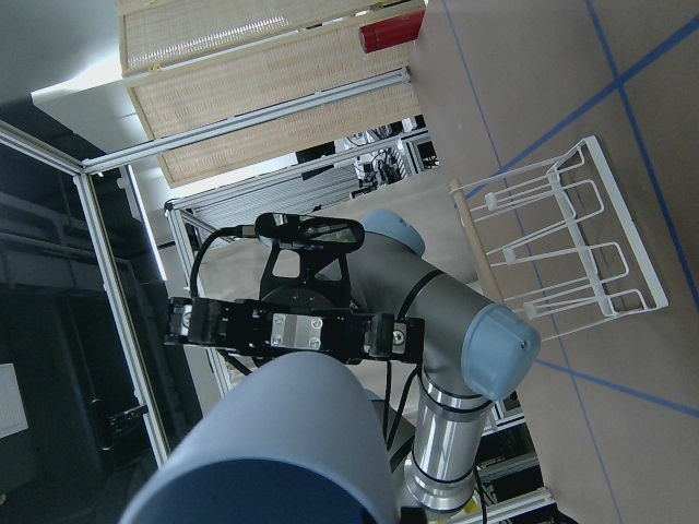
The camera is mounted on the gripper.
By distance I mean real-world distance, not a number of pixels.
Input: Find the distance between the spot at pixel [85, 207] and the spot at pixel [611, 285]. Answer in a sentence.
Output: Between the spot at pixel [85, 207] and the spot at pixel [611, 285], the distance is 123.8 cm.
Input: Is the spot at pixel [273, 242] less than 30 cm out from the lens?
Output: No.
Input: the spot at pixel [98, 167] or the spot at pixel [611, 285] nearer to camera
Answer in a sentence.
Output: Of the two, the spot at pixel [98, 167] and the spot at pixel [611, 285], the one nearest the camera is the spot at pixel [611, 285].
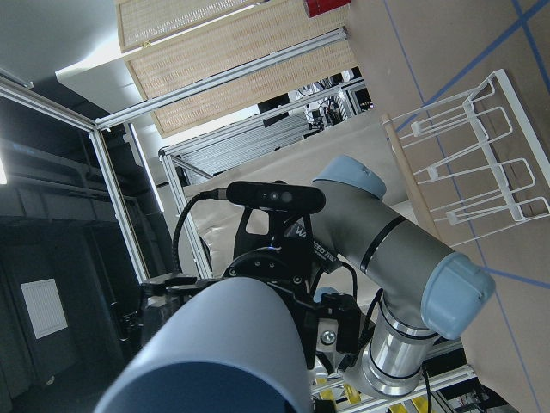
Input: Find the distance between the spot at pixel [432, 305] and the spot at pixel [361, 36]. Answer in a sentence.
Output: Between the spot at pixel [432, 305] and the spot at pixel [361, 36], the distance is 101.3 cm.
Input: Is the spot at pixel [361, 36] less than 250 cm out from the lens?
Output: Yes.
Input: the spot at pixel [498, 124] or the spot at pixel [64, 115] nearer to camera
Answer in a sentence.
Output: Of the two, the spot at pixel [498, 124] and the spot at pixel [64, 115], the one nearest the camera is the spot at pixel [498, 124].
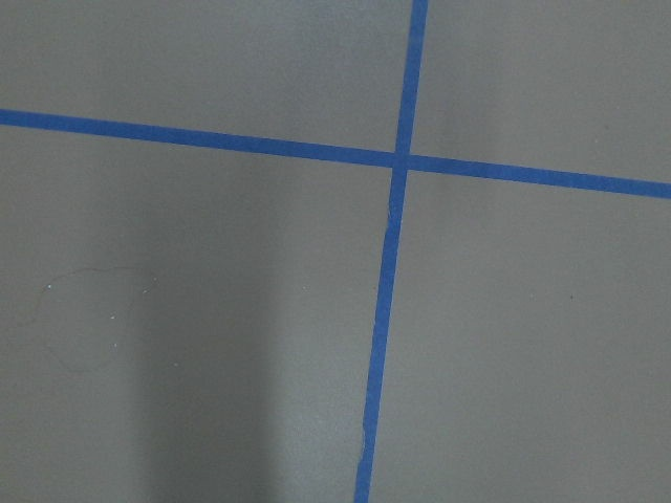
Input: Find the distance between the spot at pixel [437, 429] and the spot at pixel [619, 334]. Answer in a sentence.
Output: Between the spot at pixel [437, 429] and the spot at pixel [619, 334], the distance is 14.2 cm.
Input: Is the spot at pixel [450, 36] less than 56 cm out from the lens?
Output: Yes.
